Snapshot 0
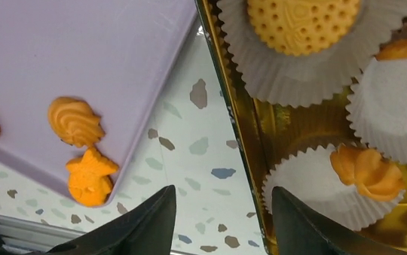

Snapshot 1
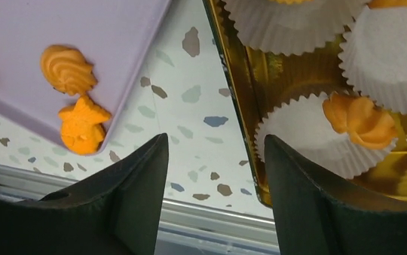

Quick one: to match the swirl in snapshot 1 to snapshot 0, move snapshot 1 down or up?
down
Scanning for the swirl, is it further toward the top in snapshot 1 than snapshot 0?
yes
